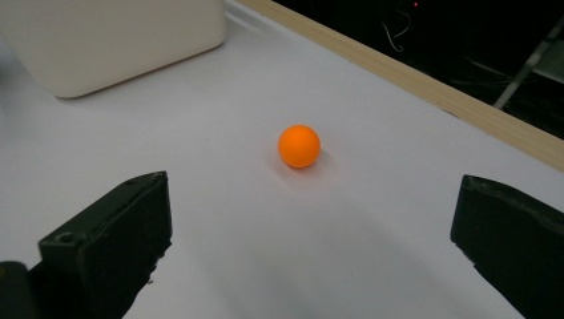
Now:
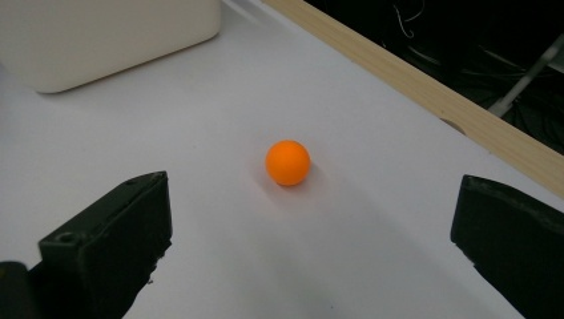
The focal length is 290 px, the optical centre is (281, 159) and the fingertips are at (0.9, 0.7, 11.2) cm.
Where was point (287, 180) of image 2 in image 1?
[299, 162]
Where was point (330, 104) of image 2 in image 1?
[334, 98]
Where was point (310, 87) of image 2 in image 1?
[313, 84]
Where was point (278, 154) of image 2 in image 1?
[290, 138]
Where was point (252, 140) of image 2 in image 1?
[262, 132]
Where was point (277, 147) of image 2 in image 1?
[289, 132]
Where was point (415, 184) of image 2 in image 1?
[421, 166]
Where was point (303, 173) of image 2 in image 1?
[315, 155]
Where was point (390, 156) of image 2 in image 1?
[395, 141]
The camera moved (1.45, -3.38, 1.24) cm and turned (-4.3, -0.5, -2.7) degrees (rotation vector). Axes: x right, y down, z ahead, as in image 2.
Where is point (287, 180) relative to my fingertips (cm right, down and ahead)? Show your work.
Same point in image 1: (299, 162)
Lens distortion: small
Corrected for the turn = (299, 162) rotated by (4.3, 0.5, 2.7) degrees = (302, 141)
Disparity in y = 141 - 180 = -39 px
Pixels from centre = 141 - 159 = -18 px
Depth = (focal length * move down - pixels from centre * move ahead) / disparity = (290 * (-3.38) - (-18) * 1.24) / (-39) = (-980.2 - (-22.32)) / (-39) = -957.88 / (-39) = 24.6 cm
Right of the camera = (x - centre x) * depth / focal length = (287 - 281) * 24.6 / 290 = 0.5 cm
Down from the camera = (y - centre y) * depth / focal length = (180 - 159) * 24.6 / 290 = 1.8 cm
From the fingertips = (right, down, depth) - fingertips = (0.5, 1.8, 24.6) - (0.9, 0.7, 11.2) = (-0.4, 1.1, 13.4) cm
Between the fingers? no
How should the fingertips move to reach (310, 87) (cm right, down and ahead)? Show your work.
Same point in image 1: (313, 84)
Lens distortion: small
Corrected for the turn = (313, 84) rotated by (4.3, 0.5, 2.7) degrees = (320, 62)
Disparity in y = 62 - 87 = -25 px
Pixels from centre = 62 - 159 = -97 px
Depth = (focal length * move down - pixels from centre * move ahead) / disparity = (290 * (-3.38) - (-97) * 1.24) / (-25) = (-980.2 - (-120.28)) / (-25) = -859.92 / (-25) = 34.4 cm
Right of the camera = (x - centre x) * depth / focal length = (310 - 281) * 34.4 / 290 = 3.4 cm
Down from the camera = (y - centre y) * depth / focal length = (87 - 159) * 34.4 / 290 = -8.5 cm
From the fingertips = (right, down, depth) - fingertips = (3.4, -8.5, 34.4) - (0.9, 0.7, 11.2) = (2.5, -9.2, 23.2) cm
Between the fingers? no
